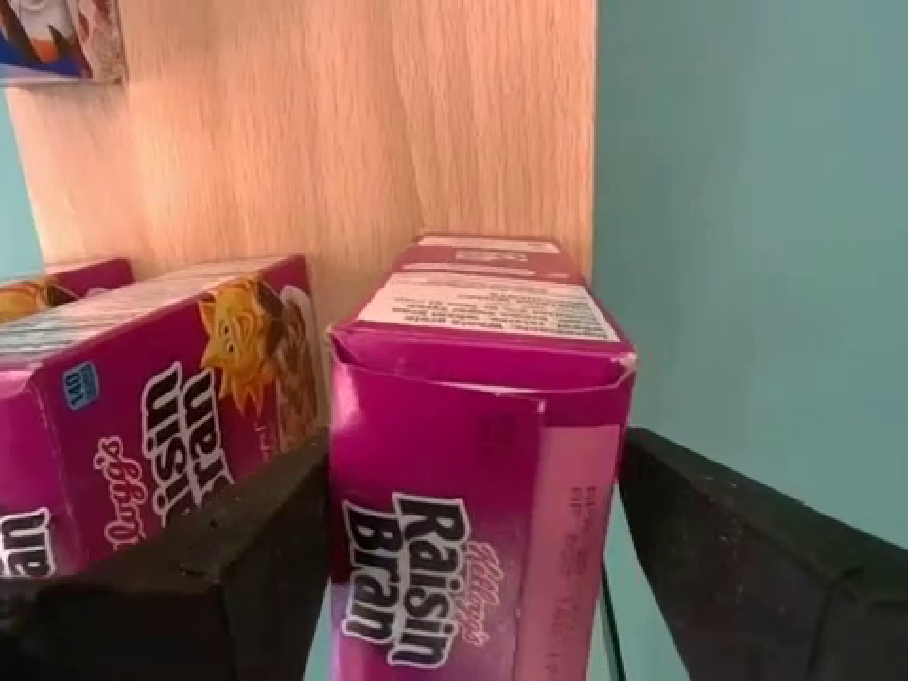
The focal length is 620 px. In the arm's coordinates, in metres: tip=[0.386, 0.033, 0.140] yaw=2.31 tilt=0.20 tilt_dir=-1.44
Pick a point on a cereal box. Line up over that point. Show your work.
Cereal box: at (470, 464)
Going straight down, the gripper lands at: (483, 454)
Error right in the picture ≈ 0.000 m
Error up in the picture ≈ 0.009 m
Picture right, in the arm's axes = (cos(yaw), sin(yaw)) = (cos(2.31), sin(2.31)) = (-0.674, 0.739)
Picture up, in the arm's axes = (-sin(yaw), cos(yaw)) = (-0.739, -0.674)
Move = error right * picture right + error up * picture up = 0.000 * (-0.674, 0.739) + 0.009 * (-0.739, -0.674) = (-0.007, -0.006) m
Target = tip + move = (0.386, 0.033) + (-0.007, -0.006) = (0.379, 0.027) m
Length of the move = sqrt((-0.007)^2 + (-0.006)^2) = 0.009 m
Lined up to begin with (within 0.02 m)? 0.009 < 0.02, so yes
